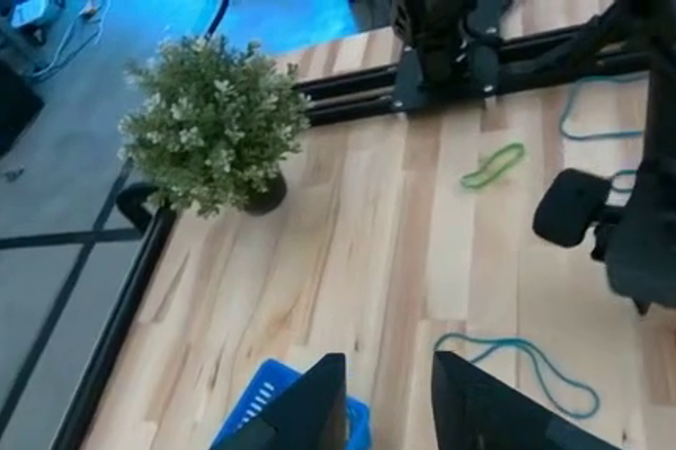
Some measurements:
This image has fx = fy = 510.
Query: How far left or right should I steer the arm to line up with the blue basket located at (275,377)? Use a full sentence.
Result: The lateral shift required before the jaws line up with the blue basket is 0.075 metres to the left.
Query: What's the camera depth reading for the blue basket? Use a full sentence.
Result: In camera coordinates, the blue basket has a depth of 0.451 metres.
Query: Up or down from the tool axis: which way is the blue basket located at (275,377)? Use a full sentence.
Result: In the gripper frame, pointing straight at the blue basket located at (275,377) requires the gripper to move down.
